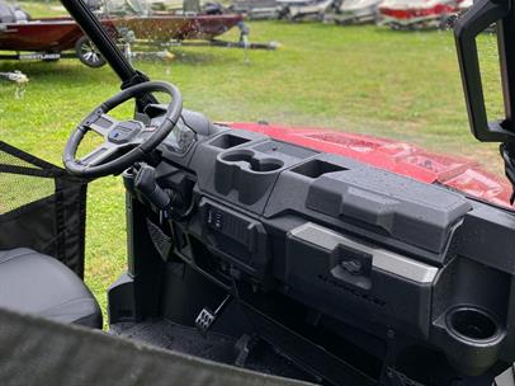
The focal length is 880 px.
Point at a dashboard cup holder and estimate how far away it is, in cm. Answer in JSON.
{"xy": [254, 161], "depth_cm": 253.8}
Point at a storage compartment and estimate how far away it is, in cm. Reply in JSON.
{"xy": [358, 281], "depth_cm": 225.3}
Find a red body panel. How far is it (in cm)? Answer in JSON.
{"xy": [459, 179], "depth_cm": 254.5}
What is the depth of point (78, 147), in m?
2.682
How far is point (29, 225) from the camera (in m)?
2.887
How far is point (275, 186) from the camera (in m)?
2.446
